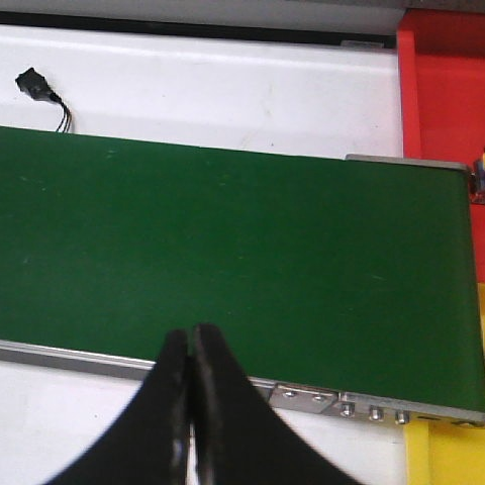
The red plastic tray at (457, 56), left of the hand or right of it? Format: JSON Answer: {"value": "right"}
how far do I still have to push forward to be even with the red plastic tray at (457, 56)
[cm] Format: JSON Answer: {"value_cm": 37.9}
